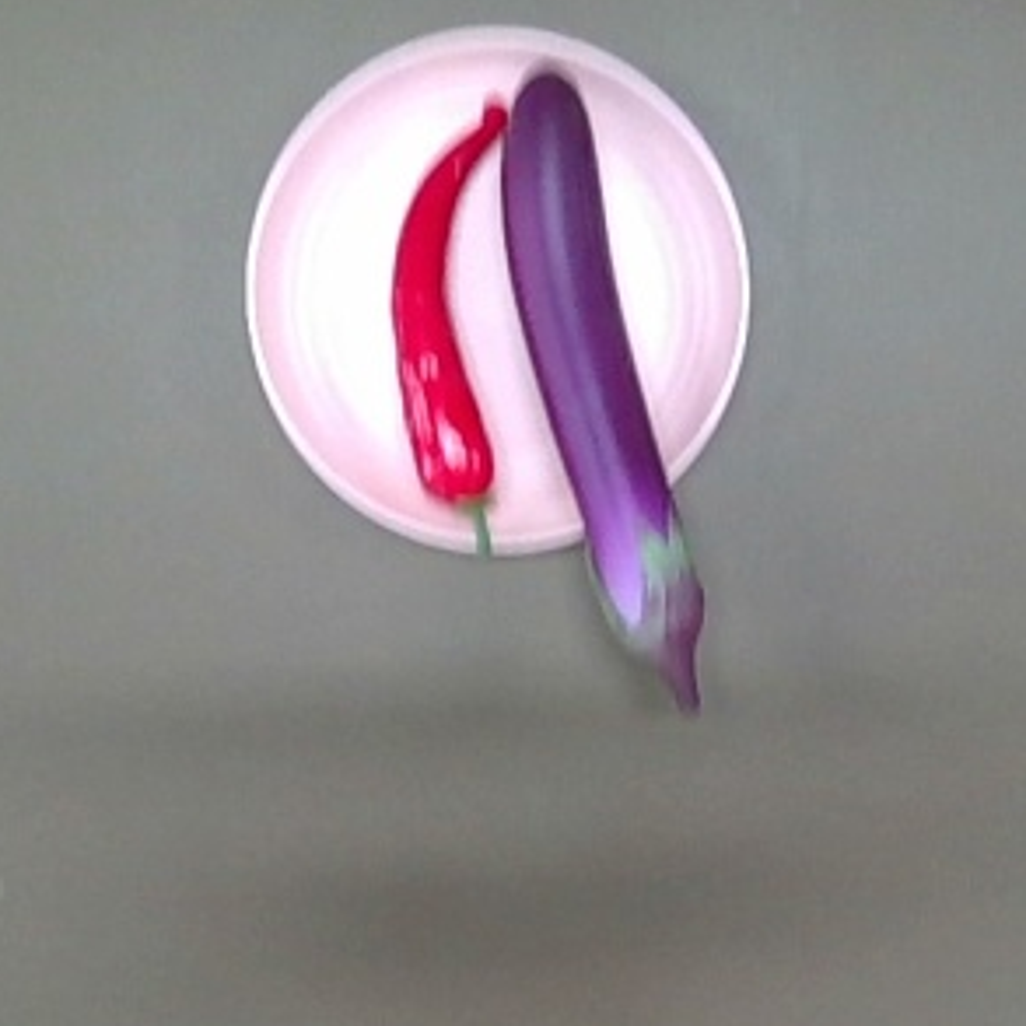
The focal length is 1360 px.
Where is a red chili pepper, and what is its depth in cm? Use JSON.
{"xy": [453, 460], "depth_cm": 53.8}
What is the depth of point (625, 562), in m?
0.514
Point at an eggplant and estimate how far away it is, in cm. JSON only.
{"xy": [555, 204], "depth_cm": 49.9}
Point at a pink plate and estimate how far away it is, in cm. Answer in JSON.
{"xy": [351, 162], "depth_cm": 53.6}
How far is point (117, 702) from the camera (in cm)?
57.8
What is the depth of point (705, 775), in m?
0.582
